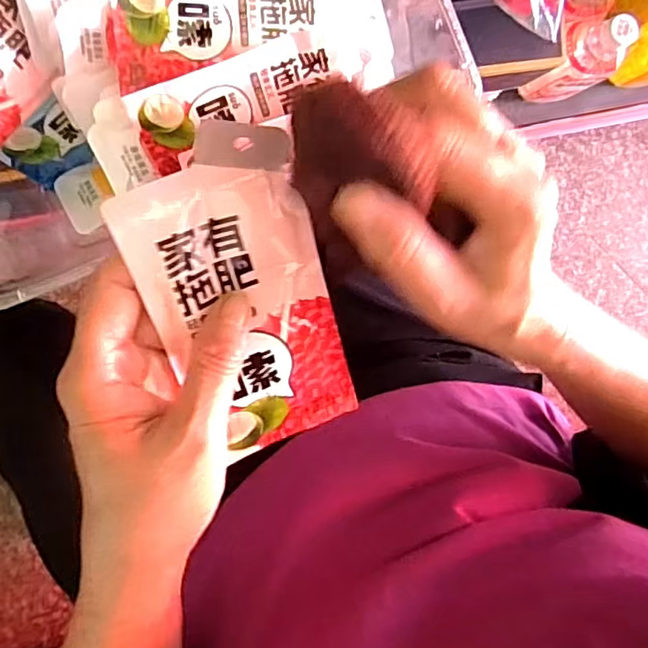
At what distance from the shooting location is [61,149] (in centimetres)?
37.4

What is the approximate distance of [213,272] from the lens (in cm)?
23.3

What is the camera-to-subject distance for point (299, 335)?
26.0 cm

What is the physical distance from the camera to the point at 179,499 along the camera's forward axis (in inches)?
8.49

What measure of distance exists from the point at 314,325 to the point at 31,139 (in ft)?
0.769

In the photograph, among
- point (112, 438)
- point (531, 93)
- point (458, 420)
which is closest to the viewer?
point (112, 438)

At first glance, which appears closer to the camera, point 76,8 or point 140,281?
point 140,281

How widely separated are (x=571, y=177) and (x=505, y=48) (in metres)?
0.526

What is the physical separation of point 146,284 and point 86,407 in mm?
50

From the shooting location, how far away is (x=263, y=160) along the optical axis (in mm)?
214

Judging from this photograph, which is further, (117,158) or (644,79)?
(644,79)

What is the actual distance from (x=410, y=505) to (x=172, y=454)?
153mm

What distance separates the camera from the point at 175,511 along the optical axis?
21.6cm

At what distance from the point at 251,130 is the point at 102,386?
0.358 ft

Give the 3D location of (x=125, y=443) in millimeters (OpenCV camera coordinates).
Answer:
(-71, 42, 213)

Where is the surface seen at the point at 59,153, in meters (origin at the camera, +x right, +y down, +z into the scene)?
(-0.177, -0.115, 0.375)

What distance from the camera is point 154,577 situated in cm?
22.0

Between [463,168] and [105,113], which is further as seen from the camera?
[105,113]

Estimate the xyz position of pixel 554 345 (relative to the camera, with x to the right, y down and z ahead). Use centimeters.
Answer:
(10.3, 0.8, 25.9)

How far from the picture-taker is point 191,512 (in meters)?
0.219

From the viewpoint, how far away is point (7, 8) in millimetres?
293

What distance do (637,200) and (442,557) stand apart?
991 mm

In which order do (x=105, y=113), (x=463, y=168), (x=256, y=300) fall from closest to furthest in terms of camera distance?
(x=463, y=168) → (x=256, y=300) → (x=105, y=113)
